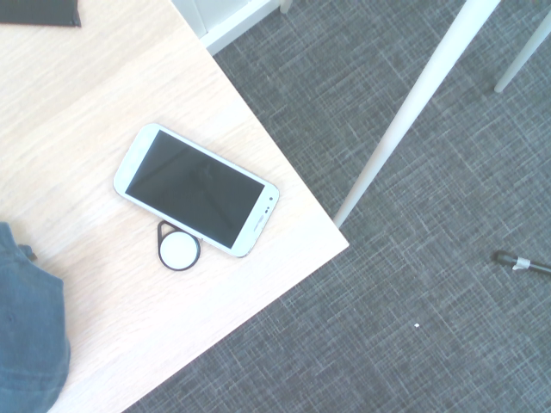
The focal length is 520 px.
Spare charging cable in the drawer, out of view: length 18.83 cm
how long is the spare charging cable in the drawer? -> The spare charging cable is 18.83 cm long.
Depth to the white phone located at 196,190, please. No need to be exact. Tell me briefly. -> Close to 435 mm.
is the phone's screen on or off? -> off, it's dark
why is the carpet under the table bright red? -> It isn't red, the carpet is dark grey.
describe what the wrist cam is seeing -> A light wood table corner holds a white smartphone, a round white tag with a dark rim and loop, and a blue fabric item at the left edge. A dark flat object is partly visible at the top left. Below is a grey textured carpet with pale metal legs and a piece of dark cable on it.
